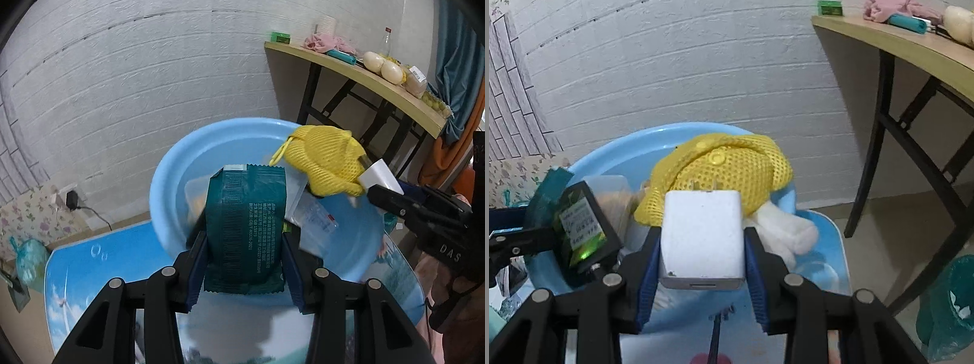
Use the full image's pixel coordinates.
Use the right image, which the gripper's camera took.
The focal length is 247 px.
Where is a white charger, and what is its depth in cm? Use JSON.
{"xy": [702, 239], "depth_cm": 10.7}
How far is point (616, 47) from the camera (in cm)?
59.8
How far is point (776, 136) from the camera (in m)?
0.71
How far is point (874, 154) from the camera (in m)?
0.57
